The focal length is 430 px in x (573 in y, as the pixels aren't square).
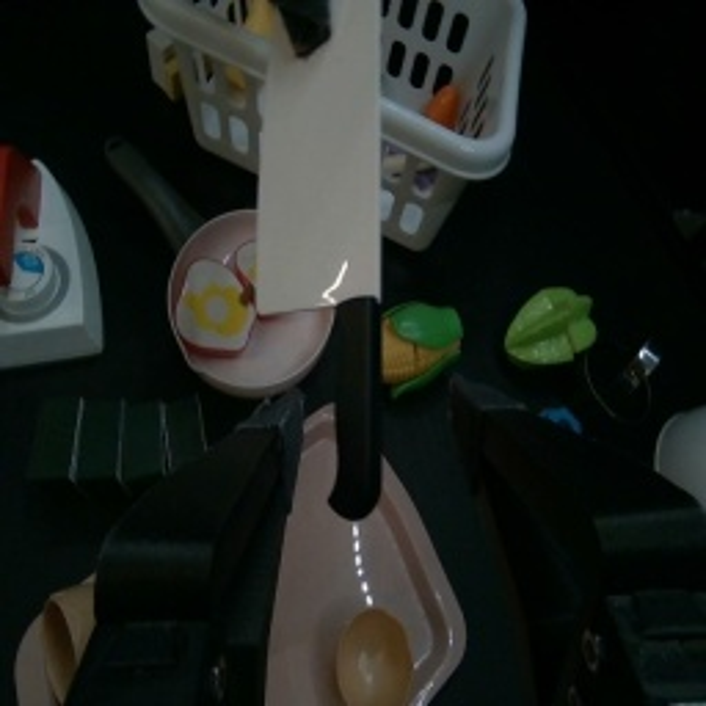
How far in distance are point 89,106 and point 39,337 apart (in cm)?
20.5

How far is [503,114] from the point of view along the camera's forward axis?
336mm

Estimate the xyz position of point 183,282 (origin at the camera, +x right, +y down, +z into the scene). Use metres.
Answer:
(-0.111, -0.035, 0.283)

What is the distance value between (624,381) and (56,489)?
437 millimetres

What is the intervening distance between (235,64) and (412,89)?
227 mm

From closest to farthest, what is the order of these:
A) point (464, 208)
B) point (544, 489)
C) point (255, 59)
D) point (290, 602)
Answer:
1. point (544, 489)
2. point (290, 602)
3. point (255, 59)
4. point (464, 208)

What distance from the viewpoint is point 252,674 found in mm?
98

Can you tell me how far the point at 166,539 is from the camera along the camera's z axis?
73 mm

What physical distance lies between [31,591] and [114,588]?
8.34 inches

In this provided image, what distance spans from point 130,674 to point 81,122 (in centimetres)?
41.5

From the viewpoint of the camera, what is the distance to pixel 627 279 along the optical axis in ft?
1.568

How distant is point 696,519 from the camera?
0.234 feet

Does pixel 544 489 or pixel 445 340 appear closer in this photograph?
pixel 544 489

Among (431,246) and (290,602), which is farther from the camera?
(431,246)

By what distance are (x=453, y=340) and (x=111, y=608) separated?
0.285 metres

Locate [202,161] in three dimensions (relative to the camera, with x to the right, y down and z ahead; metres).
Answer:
(-0.135, -0.131, 0.390)

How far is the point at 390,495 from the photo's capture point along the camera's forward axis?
286mm

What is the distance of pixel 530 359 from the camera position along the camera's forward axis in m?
0.361

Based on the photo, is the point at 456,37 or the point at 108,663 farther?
the point at 456,37

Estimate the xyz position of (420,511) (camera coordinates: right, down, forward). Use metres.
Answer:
(0.047, 0.081, 0.298)

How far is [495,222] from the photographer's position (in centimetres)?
46.1

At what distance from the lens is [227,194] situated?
1.247 ft

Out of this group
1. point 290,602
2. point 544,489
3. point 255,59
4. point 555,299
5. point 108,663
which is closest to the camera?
point 108,663
